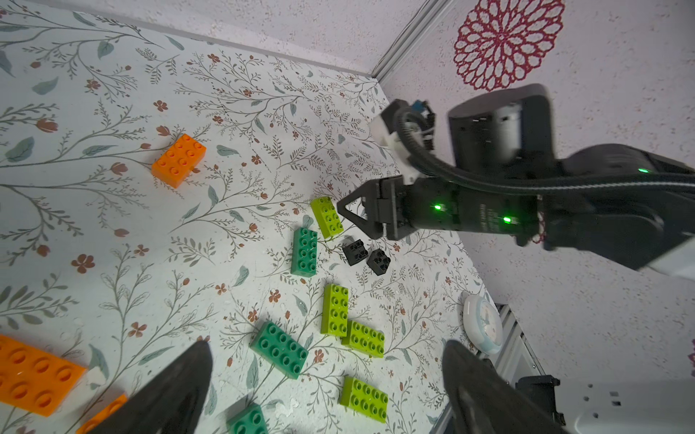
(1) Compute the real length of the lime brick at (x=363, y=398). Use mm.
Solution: At full length, the lime brick at (x=363, y=398) measures close to 69 mm.
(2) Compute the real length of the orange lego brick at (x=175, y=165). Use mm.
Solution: At full length, the orange lego brick at (x=175, y=165) measures close to 66 mm.
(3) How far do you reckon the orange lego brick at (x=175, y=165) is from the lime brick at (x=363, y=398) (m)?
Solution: A straight line from the orange lego brick at (x=175, y=165) to the lime brick at (x=363, y=398) would be 0.369 m long.
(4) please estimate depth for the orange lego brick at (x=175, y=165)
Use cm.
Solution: Seen from the camera, the orange lego brick at (x=175, y=165) lies at a depth of 30.1 cm.
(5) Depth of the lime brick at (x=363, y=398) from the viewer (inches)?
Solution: The estimated depth of the lime brick at (x=363, y=398) from the camera is 12.6 in.
